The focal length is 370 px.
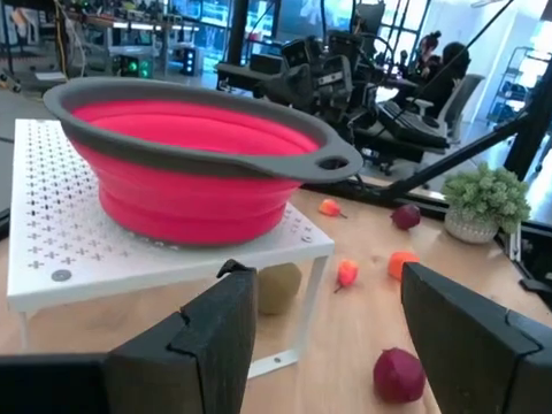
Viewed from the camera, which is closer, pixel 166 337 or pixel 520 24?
pixel 166 337

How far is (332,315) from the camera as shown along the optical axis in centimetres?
42.9

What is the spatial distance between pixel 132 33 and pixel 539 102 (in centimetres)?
533.1

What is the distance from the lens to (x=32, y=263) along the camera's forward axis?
21.6cm

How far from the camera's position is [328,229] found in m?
0.621

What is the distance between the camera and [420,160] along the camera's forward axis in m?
1.099

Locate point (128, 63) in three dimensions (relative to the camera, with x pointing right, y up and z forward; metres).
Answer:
(-1.848, 1.795, 4.749)

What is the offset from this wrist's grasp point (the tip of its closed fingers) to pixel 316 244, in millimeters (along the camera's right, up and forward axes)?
(17, -10, 186)

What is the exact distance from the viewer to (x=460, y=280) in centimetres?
54.8

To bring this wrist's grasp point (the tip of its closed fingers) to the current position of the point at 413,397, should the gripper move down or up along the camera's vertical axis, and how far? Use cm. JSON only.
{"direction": "down", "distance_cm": 14.6}

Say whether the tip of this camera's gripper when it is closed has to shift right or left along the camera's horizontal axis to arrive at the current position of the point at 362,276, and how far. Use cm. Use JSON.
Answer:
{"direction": "right", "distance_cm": 10.6}

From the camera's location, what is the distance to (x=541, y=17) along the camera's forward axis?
12.705 feet

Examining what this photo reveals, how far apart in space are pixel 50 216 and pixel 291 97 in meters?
0.387

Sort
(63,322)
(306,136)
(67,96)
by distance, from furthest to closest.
(63,322), (306,136), (67,96)

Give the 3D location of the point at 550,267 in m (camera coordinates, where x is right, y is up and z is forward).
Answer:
(0.575, -0.127, 0.745)

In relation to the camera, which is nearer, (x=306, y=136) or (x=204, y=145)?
(x=306, y=136)

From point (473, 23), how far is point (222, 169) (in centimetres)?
505.2

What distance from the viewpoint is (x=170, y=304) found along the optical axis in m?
0.400

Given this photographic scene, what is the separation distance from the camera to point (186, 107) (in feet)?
1.169

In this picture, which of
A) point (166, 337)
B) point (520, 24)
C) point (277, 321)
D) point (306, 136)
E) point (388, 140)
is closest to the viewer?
point (166, 337)

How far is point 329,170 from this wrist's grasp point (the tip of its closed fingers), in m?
0.109

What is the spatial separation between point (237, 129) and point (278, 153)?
0.174 ft

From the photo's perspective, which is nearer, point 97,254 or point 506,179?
point 97,254

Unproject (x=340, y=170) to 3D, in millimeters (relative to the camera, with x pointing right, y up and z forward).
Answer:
(38, 21, 214)

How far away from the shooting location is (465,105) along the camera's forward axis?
3270 millimetres

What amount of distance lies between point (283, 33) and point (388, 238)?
0.751m

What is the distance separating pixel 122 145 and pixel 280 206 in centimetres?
11.0
